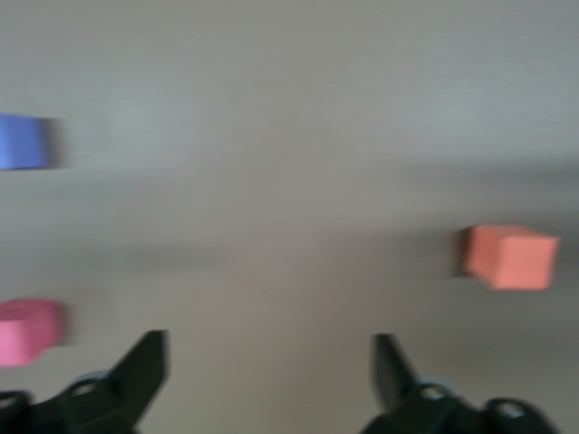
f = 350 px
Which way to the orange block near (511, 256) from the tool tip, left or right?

right

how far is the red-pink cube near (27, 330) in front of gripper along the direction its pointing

about 9.8 inches

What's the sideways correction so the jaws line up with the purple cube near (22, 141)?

11.6 inches left

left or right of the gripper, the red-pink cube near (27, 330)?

left

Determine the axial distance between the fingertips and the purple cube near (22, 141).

about 9.4 inches

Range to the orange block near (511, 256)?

about 15.2 inches

